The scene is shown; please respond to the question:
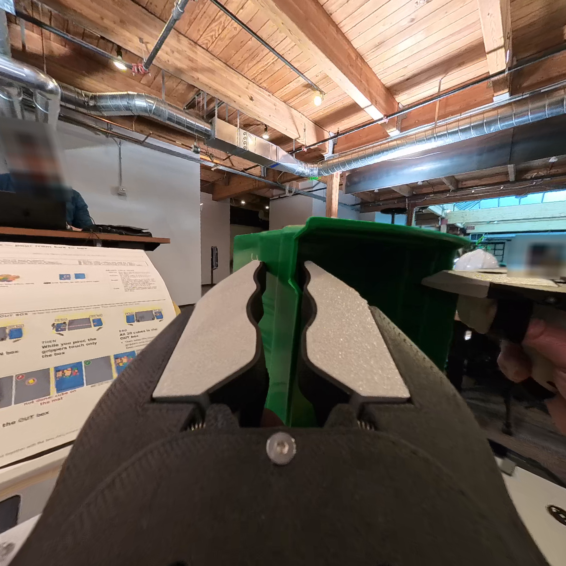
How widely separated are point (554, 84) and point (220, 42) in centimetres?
366.1

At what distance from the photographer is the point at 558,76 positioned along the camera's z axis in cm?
262.0

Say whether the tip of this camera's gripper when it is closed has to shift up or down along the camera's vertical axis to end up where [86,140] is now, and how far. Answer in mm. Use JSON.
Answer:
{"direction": "up", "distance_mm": 2103}

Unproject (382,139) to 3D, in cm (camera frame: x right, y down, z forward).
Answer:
(165.8, -238.3, 394.6)

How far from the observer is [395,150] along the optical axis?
347.5 centimetres

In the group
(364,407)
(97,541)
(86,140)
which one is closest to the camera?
(97,541)

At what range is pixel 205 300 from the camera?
0.315ft

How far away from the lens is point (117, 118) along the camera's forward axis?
3.307 metres

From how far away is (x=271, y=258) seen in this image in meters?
0.140

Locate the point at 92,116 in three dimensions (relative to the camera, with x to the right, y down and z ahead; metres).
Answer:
(-2.563, -2.246, 3.193)

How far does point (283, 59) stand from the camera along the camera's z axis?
272.2 centimetres

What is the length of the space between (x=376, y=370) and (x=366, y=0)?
3458mm

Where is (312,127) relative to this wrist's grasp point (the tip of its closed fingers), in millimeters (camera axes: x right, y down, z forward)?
(522, -2704, 4002)

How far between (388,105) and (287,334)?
434.7cm

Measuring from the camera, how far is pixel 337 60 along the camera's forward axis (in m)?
2.497

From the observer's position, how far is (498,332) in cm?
21.4

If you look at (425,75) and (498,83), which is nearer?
(498,83)

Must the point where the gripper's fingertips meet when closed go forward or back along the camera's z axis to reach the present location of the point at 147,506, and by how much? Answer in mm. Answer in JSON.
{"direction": "back", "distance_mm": 102}

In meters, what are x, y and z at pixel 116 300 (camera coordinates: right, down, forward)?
(-0.294, 0.030, 0.420)

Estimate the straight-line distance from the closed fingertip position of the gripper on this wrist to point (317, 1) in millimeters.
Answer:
3321

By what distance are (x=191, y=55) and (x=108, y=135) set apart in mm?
1985

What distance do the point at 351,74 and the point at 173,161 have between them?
10.780 ft

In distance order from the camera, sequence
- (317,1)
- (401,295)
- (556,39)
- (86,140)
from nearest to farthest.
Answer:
(401,295)
(317,1)
(556,39)
(86,140)

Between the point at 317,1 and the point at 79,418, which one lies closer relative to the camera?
the point at 79,418

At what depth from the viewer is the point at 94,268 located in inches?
18.35

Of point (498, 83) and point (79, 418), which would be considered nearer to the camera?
point (79, 418)

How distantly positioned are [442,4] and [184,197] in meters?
4.242
